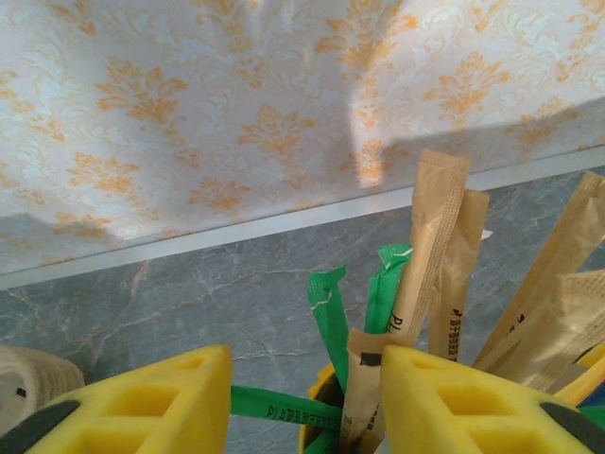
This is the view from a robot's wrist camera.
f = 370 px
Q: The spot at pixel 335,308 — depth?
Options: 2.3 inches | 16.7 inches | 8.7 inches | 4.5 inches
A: 4.5 inches
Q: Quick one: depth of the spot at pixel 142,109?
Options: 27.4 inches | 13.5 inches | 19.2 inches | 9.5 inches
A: 9.5 inches
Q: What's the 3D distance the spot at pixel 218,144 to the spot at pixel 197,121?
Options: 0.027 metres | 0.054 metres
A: 0.027 metres
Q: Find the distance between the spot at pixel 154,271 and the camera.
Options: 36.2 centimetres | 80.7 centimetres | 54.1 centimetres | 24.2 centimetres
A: 36.2 centimetres
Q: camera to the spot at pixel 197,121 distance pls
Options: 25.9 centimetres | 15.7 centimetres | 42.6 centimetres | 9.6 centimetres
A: 25.9 centimetres
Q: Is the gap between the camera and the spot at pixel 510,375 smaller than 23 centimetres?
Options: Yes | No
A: Yes
